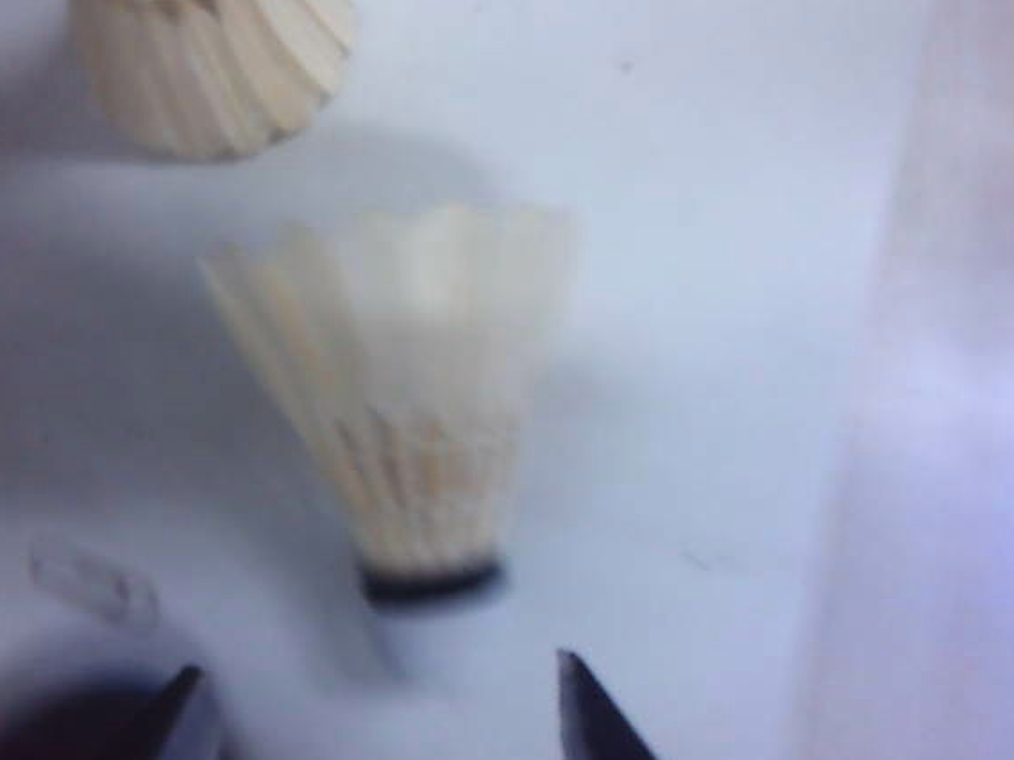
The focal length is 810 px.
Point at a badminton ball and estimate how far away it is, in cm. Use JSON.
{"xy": [217, 29], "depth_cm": 15.1}
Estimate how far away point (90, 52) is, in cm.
16.0
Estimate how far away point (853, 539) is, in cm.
21.9
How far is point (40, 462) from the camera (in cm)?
17.0
